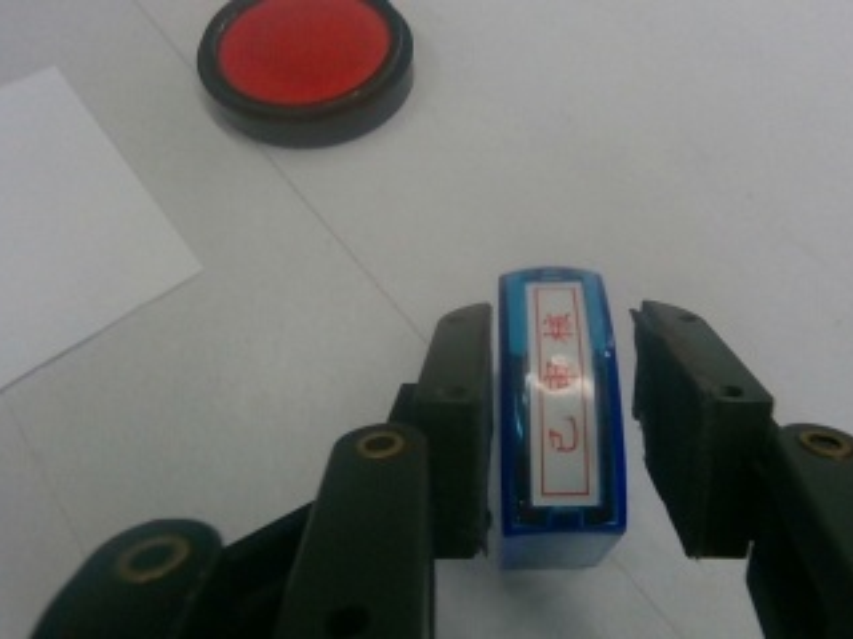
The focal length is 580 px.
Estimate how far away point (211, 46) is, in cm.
18.7
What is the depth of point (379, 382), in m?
0.15
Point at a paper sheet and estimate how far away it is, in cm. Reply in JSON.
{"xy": [67, 251], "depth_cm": 16.4}
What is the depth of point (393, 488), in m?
0.06
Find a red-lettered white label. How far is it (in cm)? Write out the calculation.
Location: (558, 376)
Edge pixels: (559, 283), (565, 504)
Size in pixels = √((565 - 559)² + (504 - 283)²) = 221 px
Physical size ≈ 3.2 cm
Distance from the camera = focal length × physical size / size in pixels = 580 × 3.2 / 221 = 8.4 cm
